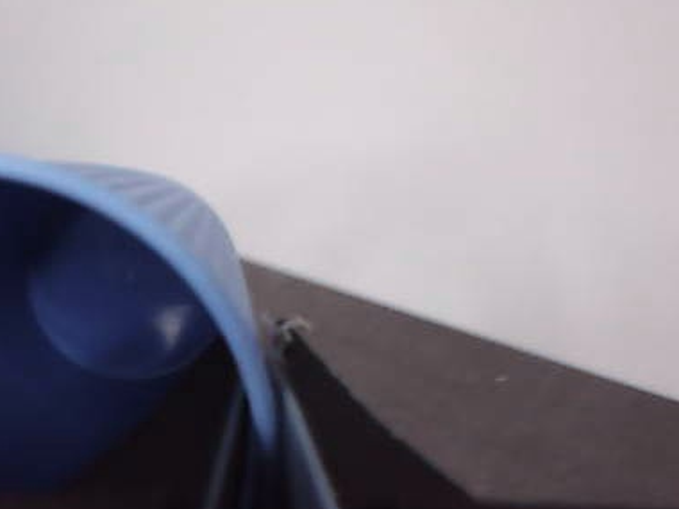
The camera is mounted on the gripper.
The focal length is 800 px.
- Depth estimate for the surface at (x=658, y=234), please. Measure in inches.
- 29.0 in.
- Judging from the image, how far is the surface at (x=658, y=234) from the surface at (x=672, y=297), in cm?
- 6.2 cm.
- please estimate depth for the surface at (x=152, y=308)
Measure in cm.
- 20.8 cm.
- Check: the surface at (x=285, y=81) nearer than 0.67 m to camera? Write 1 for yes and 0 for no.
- 0
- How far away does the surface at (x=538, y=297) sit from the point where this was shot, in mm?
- 828 mm.
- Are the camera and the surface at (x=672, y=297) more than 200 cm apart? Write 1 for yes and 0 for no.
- 0
